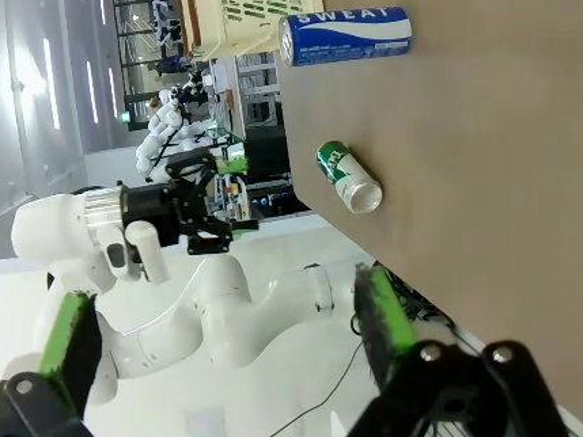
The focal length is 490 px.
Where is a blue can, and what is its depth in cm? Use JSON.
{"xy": [343, 35], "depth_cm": 45.8}
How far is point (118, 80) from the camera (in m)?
5.803
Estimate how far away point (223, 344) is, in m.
0.876
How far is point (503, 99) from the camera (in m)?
0.341
